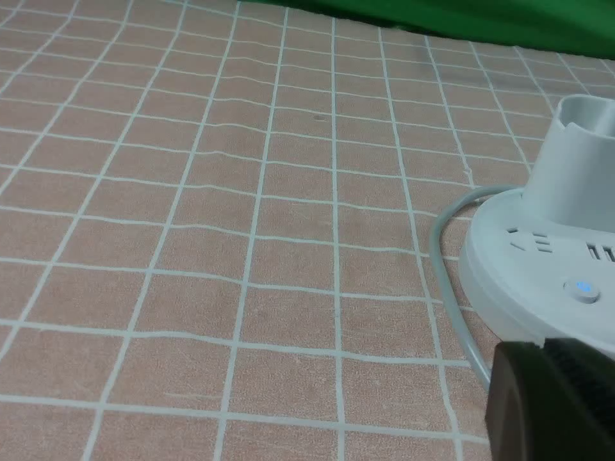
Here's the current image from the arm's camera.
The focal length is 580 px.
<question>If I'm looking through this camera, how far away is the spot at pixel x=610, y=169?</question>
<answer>29.7 centimeters.</answer>
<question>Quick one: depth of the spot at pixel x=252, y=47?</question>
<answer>54.4 centimeters.</answer>
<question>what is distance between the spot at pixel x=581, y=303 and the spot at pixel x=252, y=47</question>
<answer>38.5 centimeters.</answer>
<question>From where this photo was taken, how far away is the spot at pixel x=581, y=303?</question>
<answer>27.4 centimeters.</answer>
